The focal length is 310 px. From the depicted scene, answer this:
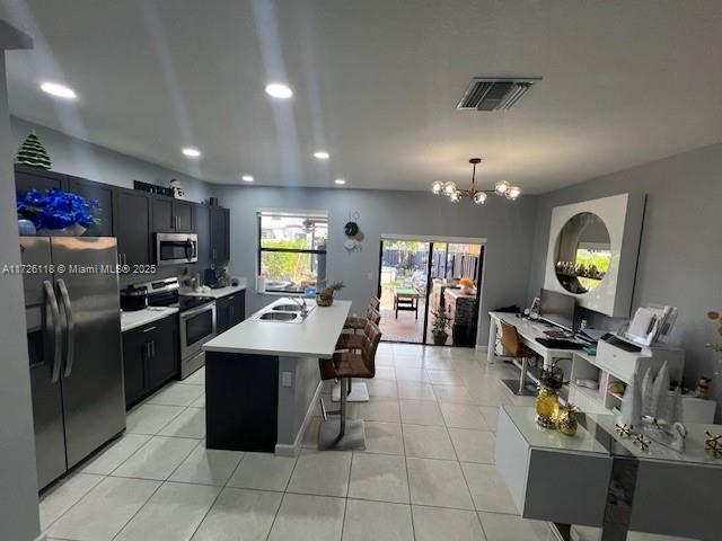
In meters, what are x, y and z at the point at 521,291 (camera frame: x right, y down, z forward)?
(2.72, 0.35, 5.30)

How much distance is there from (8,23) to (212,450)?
287 cm

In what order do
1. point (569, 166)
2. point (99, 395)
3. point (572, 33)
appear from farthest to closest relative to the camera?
point (569, 166) > point (99, 395) > point (572, 33)

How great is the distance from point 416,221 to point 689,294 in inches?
134

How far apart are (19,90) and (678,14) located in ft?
11.3

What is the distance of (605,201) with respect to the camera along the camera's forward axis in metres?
3.35

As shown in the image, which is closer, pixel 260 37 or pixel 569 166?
pixel 260 37

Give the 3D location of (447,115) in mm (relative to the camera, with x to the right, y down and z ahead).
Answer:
(570, -1025, 2070)

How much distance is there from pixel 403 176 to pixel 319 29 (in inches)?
114

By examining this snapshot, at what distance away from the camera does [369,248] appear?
17.7ft

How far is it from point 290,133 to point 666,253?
136 inches

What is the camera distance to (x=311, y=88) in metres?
1.79

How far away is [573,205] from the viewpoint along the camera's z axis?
391 centimetres

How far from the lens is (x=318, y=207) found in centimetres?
536

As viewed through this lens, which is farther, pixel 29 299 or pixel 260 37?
pixel 29 299

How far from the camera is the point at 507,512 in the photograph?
2.13 metres

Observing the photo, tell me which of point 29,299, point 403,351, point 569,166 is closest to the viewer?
point 29,299

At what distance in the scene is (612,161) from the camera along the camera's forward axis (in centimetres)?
306

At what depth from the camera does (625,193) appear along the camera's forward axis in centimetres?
327

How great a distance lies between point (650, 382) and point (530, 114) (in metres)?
1.73

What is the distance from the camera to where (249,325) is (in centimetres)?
311

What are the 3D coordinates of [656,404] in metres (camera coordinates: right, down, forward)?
(1.61, 0.73, 1.71)

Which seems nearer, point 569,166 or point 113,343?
point 113,343
